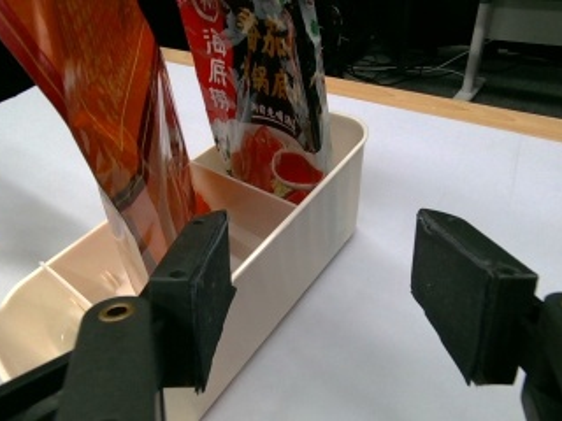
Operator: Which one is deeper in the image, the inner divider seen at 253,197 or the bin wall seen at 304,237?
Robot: The inner divider
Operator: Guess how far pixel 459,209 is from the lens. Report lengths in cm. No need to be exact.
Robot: About 31 centimetres
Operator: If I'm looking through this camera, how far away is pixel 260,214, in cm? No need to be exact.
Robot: About 28 centimetres
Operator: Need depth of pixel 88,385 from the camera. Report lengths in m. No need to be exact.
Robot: About 0.05 metres
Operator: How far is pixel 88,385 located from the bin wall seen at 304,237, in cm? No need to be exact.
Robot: About 18 centimetres
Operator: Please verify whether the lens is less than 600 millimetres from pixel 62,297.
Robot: Yes
